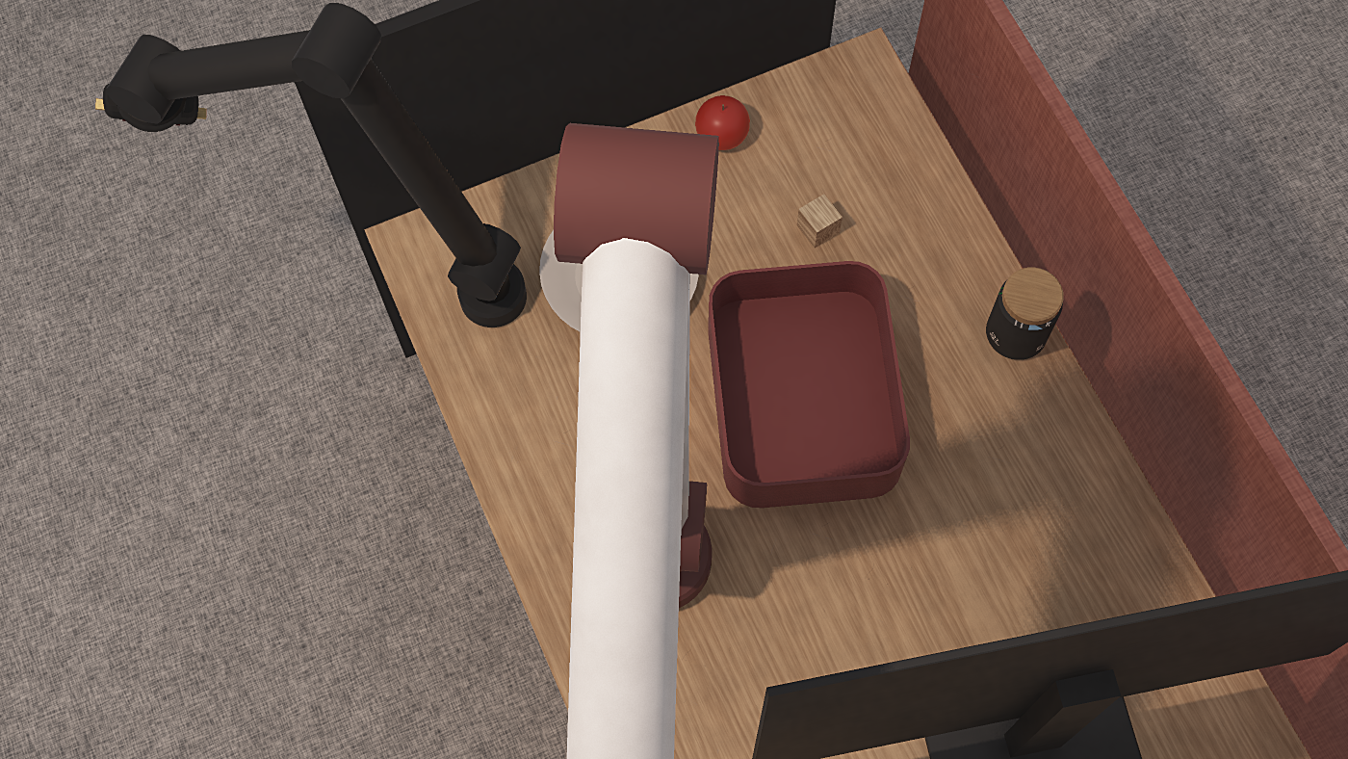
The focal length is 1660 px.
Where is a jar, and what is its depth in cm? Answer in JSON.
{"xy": [1024, 313], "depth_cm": 184.7}
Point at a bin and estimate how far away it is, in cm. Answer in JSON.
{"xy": [807, 384], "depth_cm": 193.4}
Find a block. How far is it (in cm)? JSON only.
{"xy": [818, 221], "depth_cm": 197.3}
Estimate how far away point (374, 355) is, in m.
2.686
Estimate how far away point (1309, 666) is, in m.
1.845
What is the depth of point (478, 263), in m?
1.855
